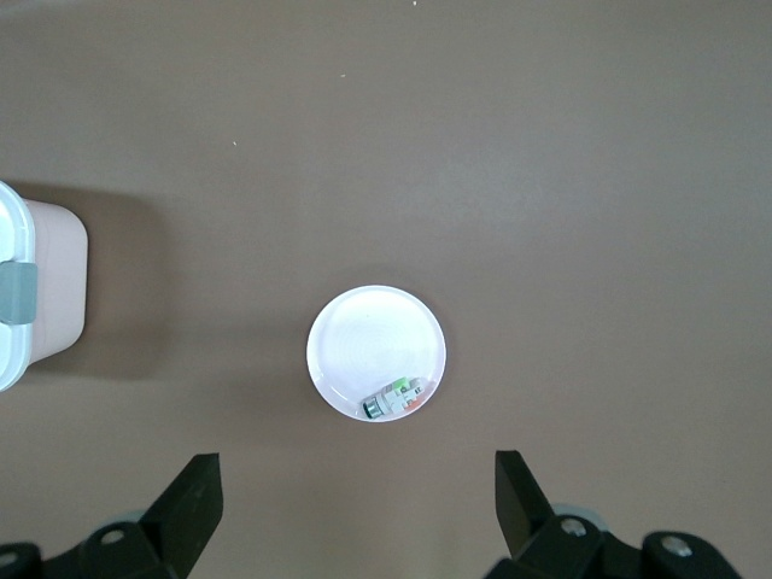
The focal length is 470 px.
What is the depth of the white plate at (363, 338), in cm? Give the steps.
Actual span ≈ 18.5 cm
Edges: (306, 354), (445, 354)
Span in pixels = 445 - 306 = 139 px
Distance from the camera = focal length * actual span / span in pixels = 470 * 18.5 / 139 = 62.6 cm
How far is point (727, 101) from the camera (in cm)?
59.7
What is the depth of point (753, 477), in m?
0.642
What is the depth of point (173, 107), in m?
0.609
